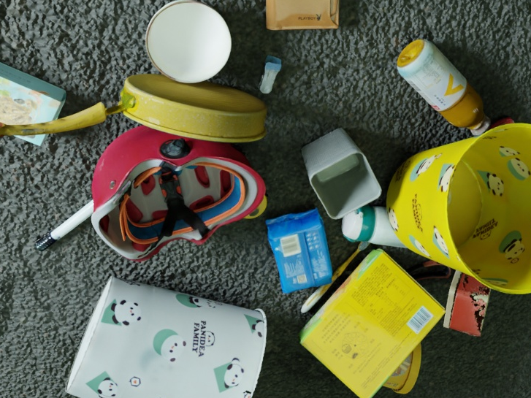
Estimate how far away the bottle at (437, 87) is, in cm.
105.4
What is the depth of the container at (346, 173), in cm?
104.4
